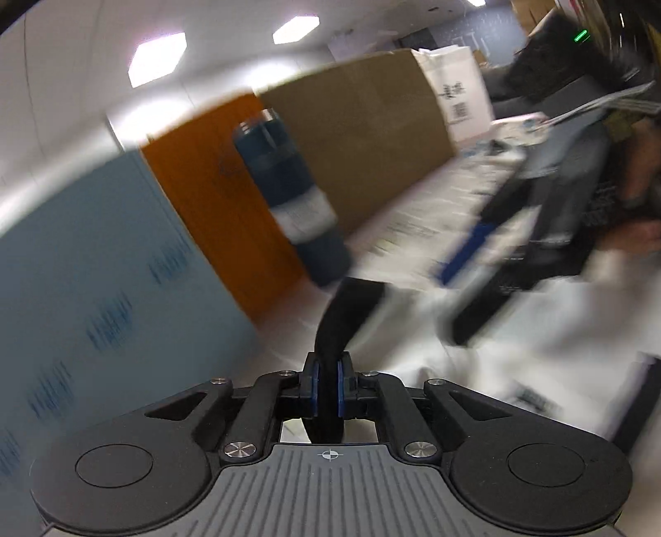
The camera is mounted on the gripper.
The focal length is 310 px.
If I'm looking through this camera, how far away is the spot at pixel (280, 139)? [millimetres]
307 mm
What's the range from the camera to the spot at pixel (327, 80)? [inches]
16.8 in
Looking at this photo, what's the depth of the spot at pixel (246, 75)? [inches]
147.3 in
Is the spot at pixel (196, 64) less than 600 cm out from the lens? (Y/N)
Y
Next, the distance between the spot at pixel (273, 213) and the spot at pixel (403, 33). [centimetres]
622.4 cm
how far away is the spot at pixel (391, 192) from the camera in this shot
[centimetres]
53.2 cm
